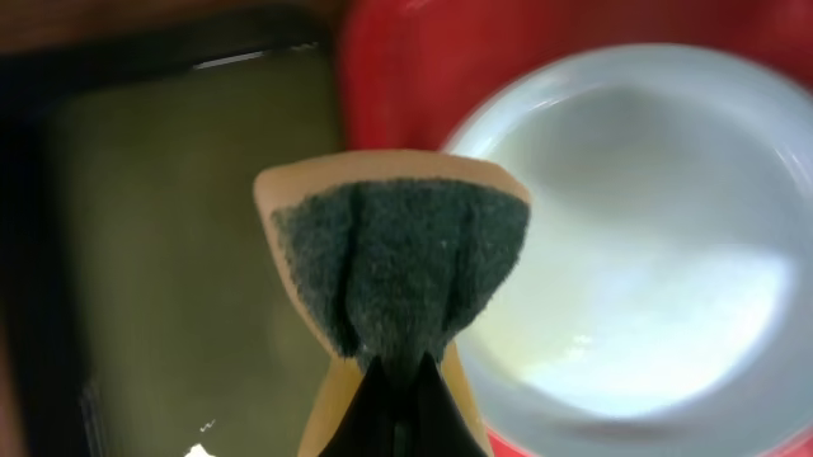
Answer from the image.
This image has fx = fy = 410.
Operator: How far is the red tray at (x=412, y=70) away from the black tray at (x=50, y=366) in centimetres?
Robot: 25.2 cm
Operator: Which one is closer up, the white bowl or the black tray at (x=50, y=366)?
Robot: the white bowl
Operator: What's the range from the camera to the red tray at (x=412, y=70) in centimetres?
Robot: 20.0 cm
